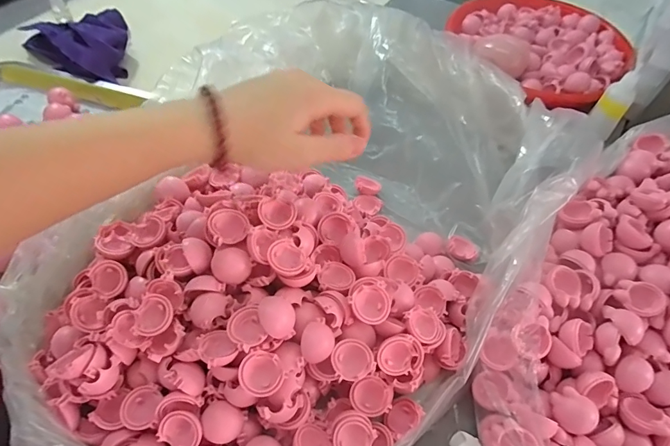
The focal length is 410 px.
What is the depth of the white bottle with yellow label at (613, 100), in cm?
48.8
